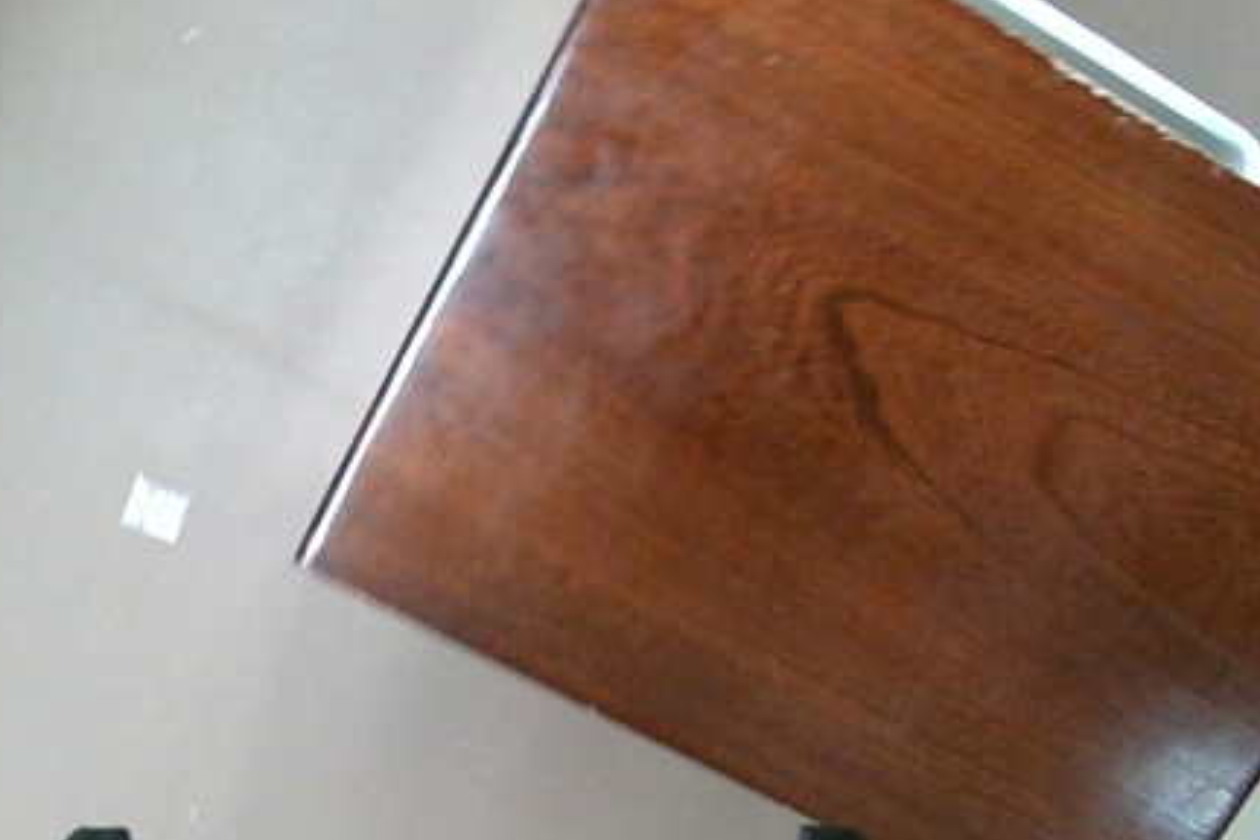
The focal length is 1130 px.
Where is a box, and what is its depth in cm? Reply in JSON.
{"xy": [850, 456], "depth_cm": 37.3}
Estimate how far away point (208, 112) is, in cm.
54.5
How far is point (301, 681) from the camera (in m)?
0.595
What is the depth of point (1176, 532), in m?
0.383
